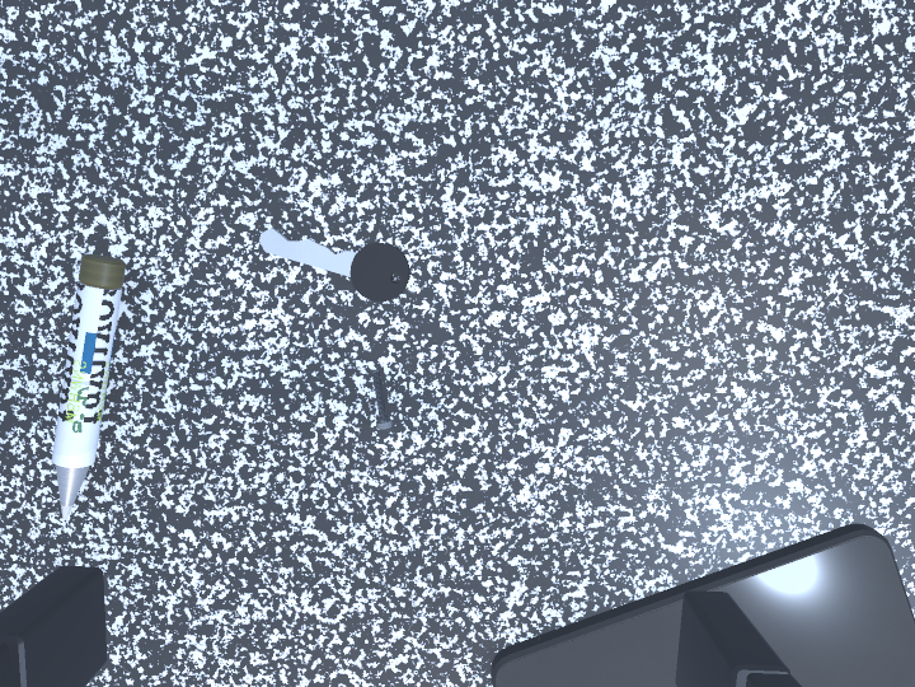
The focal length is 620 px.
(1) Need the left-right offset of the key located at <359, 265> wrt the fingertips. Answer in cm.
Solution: left: 2 cm
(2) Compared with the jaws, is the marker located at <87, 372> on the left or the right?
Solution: left
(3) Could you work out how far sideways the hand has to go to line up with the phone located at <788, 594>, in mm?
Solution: right: 130 mm
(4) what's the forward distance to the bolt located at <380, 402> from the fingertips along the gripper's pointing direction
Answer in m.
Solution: approximately 0.11 m
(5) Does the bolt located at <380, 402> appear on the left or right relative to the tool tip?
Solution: left
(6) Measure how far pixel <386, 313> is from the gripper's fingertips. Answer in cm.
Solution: approximately 13 cm
